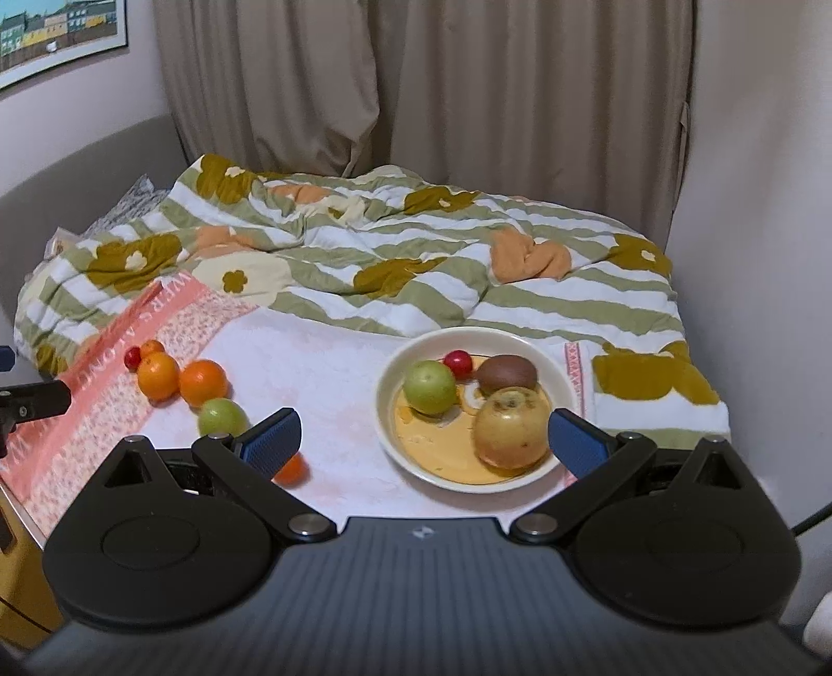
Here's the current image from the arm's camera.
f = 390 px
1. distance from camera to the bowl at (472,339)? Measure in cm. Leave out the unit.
43.2
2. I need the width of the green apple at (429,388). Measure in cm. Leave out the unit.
4.9
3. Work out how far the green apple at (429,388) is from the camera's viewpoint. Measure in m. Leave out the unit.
0.354
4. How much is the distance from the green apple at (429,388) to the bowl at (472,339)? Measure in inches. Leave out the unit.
4.0
